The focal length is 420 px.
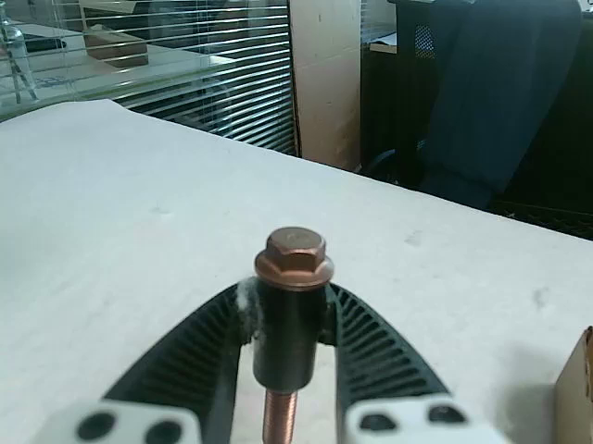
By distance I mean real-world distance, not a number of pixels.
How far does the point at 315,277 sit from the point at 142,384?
47 millimetres

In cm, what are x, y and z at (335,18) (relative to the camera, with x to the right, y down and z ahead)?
(11.0, -71.5, 146.4)

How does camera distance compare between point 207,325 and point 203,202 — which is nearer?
point 207,325

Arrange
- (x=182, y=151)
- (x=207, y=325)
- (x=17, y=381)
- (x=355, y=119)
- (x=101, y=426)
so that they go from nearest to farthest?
(x=101, y=426), (x=207, y=325), (x=17, y=381), (x=182, y=151), (x=355, y=119)

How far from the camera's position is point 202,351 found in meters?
0.10

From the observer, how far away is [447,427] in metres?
0.07

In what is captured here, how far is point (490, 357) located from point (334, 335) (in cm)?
21.3

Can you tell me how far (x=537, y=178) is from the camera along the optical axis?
0.57 m

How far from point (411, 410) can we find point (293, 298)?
0.135 ft

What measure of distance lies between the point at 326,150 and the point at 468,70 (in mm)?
1194

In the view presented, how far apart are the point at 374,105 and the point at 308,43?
72.9 centimetres

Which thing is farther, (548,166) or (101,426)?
(548,166)

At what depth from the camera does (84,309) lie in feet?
0.96

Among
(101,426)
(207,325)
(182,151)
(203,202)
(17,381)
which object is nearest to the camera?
(101,426)

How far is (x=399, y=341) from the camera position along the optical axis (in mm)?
100

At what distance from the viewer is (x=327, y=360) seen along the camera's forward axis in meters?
0.27

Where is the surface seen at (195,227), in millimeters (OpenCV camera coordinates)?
(-103, 4, 395)

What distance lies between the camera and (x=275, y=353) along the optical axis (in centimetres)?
11.8

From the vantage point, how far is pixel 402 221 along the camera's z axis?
16.90 inches

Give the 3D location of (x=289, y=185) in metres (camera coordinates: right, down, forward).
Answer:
(-0.017, -0.043, 0.485)

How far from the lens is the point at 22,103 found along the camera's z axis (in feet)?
2.28

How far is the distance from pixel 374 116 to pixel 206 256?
181.0 cm

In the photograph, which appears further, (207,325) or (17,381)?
(17,381)
